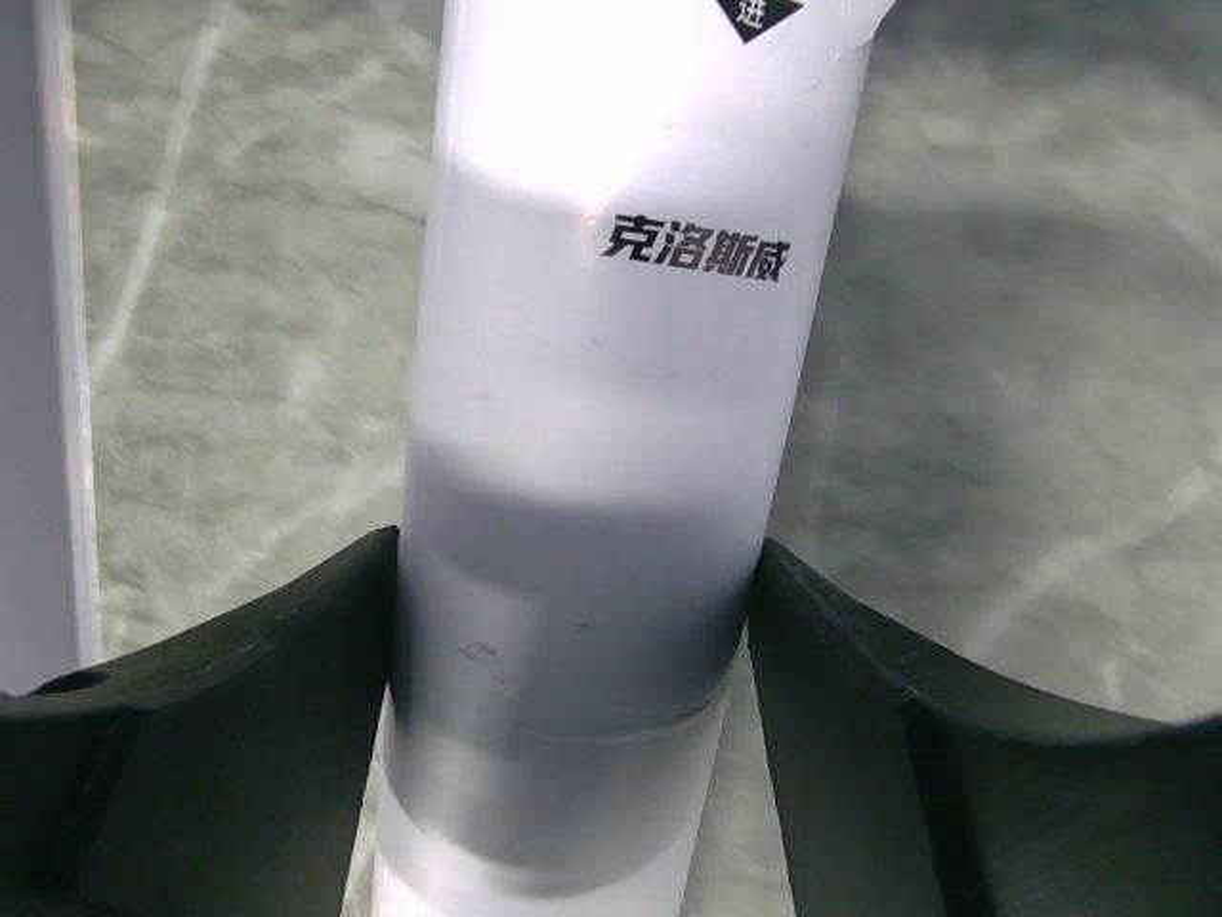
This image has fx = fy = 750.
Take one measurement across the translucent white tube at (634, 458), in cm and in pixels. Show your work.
Physical span ≈ 5.5 cm
Opposite edges: (414, 439), (775, 471)
Apparent span = √((775 − 414)² + (471 − 439)²) = 362 px
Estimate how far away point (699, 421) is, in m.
0.102
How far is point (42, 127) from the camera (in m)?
0.182
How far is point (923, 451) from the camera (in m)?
0.156
